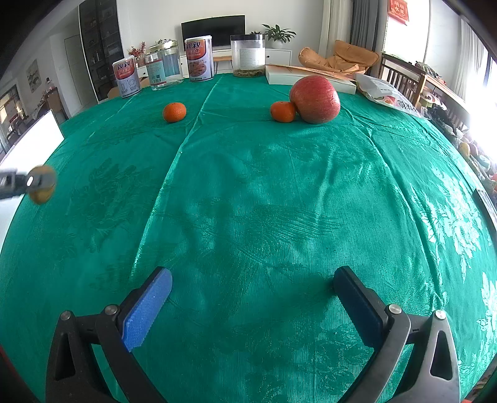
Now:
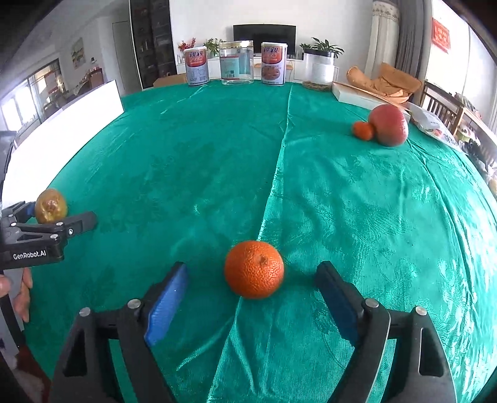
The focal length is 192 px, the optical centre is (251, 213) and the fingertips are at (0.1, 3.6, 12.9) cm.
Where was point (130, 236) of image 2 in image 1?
[56, 272]
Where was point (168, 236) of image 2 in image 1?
[75, 272]
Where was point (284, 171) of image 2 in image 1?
[172, 182]
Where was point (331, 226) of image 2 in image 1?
[210, 242]
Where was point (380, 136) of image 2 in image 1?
[303, 114]
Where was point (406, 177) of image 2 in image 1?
[338, 156]
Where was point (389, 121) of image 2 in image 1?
[311, 94]
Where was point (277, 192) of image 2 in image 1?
[159, 210]
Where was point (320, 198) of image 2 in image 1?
[203, 208]
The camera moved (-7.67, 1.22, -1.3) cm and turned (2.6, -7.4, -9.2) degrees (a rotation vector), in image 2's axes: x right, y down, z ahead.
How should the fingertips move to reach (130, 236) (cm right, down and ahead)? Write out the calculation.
Same point in image 1: (56, 272)
Lens distortion: too large to triangulate
Depth by eye ≈ 13.6 cm
Right of the camera ≈ -10.1 cm
Down from the camera ≈ 2.0 cm
Offset = (right, down, depth) − fingertips = (-10.1, 2.0, 13.6) − (0.1, 3.6, 12.9) = (-10.2, -1.6, 0.7) cm
Between the fingers? no
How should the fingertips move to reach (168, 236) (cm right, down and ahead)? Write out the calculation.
Same point in image 1: (75, 272)
Lens distortion: too large to triangulate
Depth by eye ≈ 13.6 cm
Right of the camera ≈ -6.3 cm
Down from the camera ≈ 1.8 cm
Offset = (right, down, depth) − fingertips = (-6.3, 1.8, 13.6) − (0.1, 3.6, 12.9) = (-6.4, -1.8, 0.7) cm
Between the fingers? no
